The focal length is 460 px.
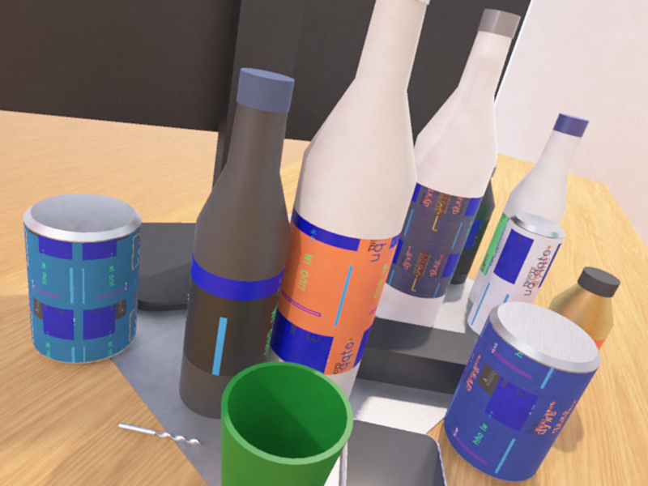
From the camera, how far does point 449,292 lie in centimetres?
57.6

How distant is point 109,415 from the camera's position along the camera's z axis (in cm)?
31.4

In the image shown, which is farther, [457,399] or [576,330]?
[457,399]

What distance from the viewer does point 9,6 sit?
33.9 cm

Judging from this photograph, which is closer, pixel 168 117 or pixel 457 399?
pixel 457 399

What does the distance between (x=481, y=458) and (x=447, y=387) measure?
3.11 inches

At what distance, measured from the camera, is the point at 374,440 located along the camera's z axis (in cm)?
33.0

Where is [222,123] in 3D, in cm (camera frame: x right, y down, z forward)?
(-9.5, -11.1, 43.1)

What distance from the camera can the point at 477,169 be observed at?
40.9 cm

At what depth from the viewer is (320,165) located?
278mm

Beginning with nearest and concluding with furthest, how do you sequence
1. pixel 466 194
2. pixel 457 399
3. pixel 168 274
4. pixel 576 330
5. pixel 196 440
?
pixel 196 440 → pixel 576 330 → pixel 457 399 → pixel 466 194 → pixel 168 274

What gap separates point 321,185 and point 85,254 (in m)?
0.163

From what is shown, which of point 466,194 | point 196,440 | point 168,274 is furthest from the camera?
point 168,274

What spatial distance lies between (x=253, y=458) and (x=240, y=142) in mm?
162

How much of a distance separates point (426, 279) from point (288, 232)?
8.19 inches

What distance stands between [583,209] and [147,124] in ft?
3.417

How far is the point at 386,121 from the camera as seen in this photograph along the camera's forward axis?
27.0cm

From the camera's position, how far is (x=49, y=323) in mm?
325

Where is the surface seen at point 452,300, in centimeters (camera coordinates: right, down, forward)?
(15.5, 6.9, 55.8)

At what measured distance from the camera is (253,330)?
0.302 m

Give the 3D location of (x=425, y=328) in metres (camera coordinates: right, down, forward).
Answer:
(0.094, 0.079, 0.427)

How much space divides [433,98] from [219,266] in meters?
0.364
